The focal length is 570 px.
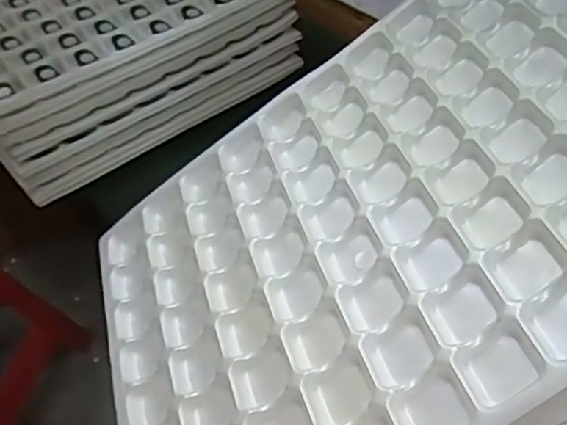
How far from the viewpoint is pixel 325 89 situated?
515mm

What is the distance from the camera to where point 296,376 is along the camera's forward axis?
35.4 centimetres

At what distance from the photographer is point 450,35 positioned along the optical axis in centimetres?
45.7

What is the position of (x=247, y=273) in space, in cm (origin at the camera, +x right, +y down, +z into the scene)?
(-2.3, 4.8, 44.7)

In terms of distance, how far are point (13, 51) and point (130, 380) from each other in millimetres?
404

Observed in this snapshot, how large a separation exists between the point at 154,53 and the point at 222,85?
9.0 cm

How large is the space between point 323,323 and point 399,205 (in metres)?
0.10

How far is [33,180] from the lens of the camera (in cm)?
67.0

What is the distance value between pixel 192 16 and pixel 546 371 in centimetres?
57.2

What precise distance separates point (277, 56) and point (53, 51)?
0.24 m

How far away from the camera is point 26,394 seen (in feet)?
4.37

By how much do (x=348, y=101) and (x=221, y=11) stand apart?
0.29 m

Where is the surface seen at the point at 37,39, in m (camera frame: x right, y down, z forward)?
(-0.245, -0.175, 0.707)

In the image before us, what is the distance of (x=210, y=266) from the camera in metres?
0.47

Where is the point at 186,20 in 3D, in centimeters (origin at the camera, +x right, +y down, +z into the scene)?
(-9.4, -20.5, 69.9)

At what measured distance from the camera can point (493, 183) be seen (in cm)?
34.6

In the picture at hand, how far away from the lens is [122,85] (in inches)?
26.83

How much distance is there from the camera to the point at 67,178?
690 mm
